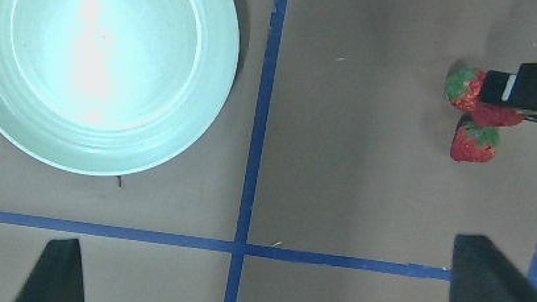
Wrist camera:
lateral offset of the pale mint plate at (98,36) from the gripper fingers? left 10.7 centimetres
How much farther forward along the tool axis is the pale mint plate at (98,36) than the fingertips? about 29.4 centimetres
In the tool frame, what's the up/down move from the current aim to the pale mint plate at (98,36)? up 2.5 centimetres
